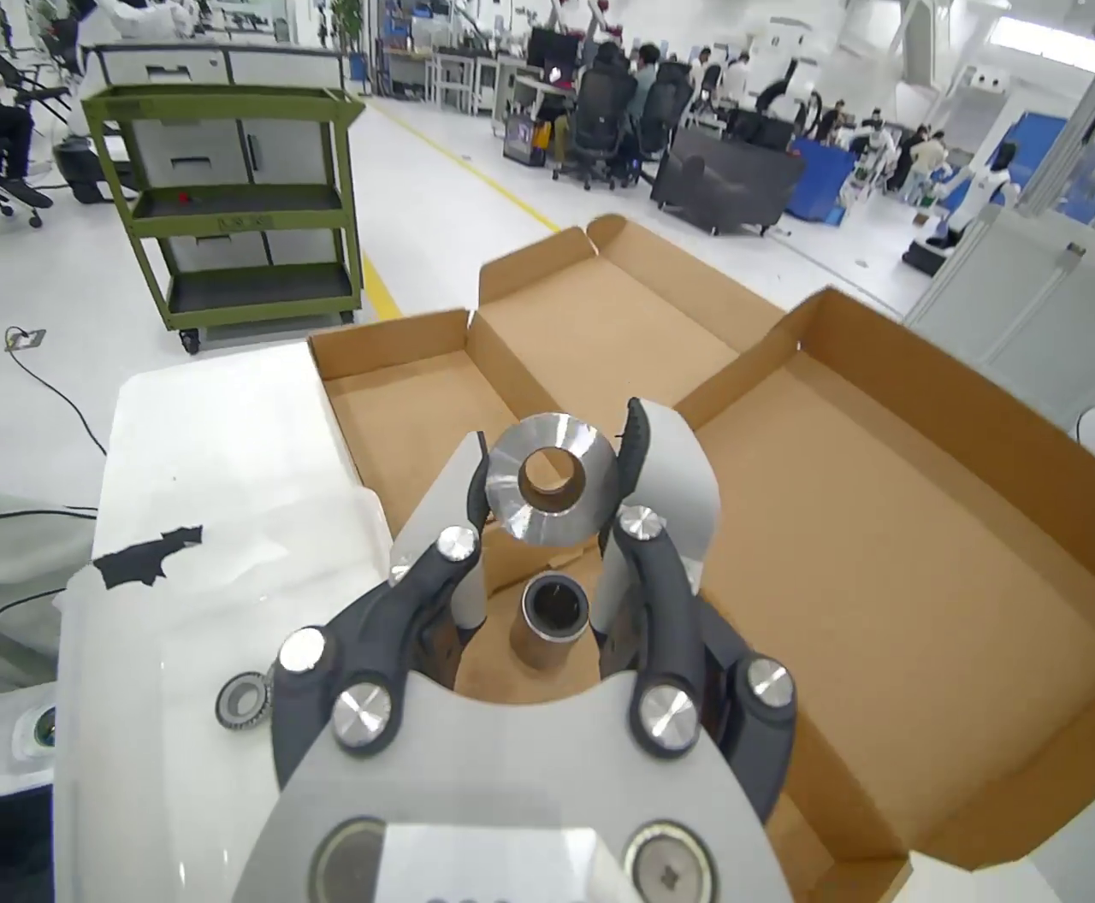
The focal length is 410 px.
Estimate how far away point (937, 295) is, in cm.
196.3
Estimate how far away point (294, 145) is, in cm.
130.2
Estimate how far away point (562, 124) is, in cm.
327.9
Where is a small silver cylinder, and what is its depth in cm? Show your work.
Location: (553, 616)
Endpoints: (519, 611), (582, 632)
Apparent size = sqrt((582 - 519)**2 + (632 - 611)**2) = 66 px
Real size ~ 4.6 cm
Distance from the camera = focal length * real size / apparent size = 410 * 4.6 / 66 = 28.6 cm
